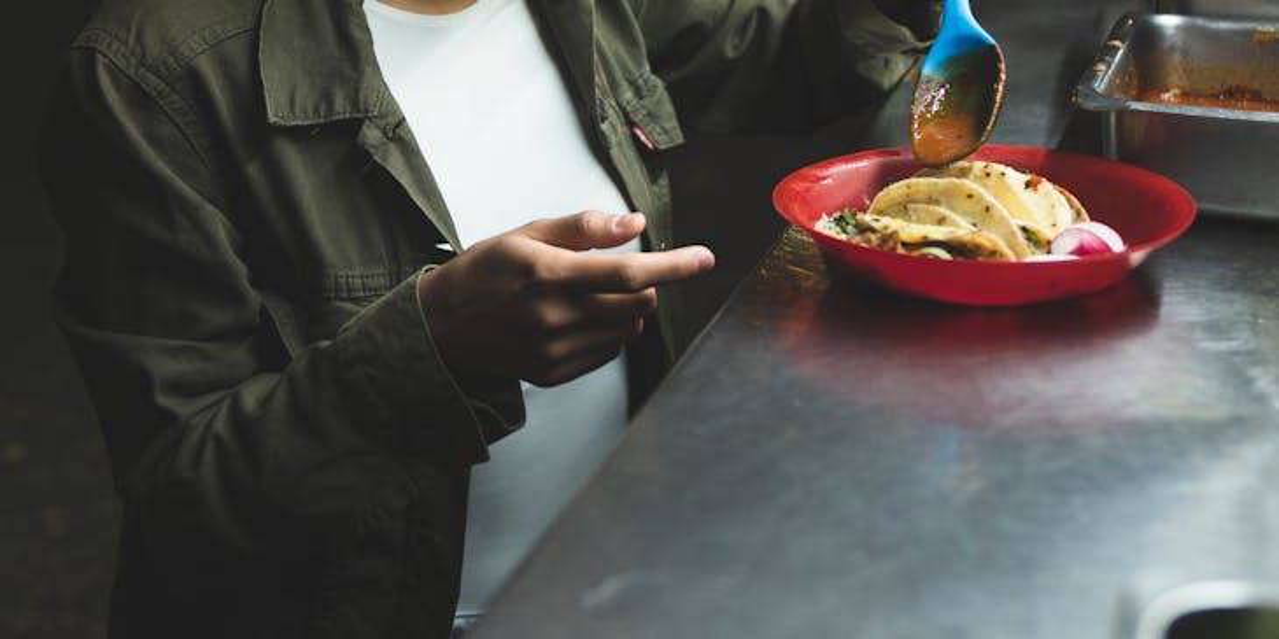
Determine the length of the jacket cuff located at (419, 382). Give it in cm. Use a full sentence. The true length of the jacket cuff located at (419, 382), not its pixel size, is 11.4 cm.
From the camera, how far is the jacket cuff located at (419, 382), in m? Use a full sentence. The range from the camera to the jacket cuff located at (419, 382) is 1.055 m.
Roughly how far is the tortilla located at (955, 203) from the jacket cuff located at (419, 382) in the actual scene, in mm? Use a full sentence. The jacket cuff located at (419, 382) lies at a distance from the tortilla located at (955, 203) of about 338 mm.
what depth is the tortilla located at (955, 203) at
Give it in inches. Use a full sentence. Relative to the camera, the tortilla located at (955, 203) sits at a depth of 42.4 in.
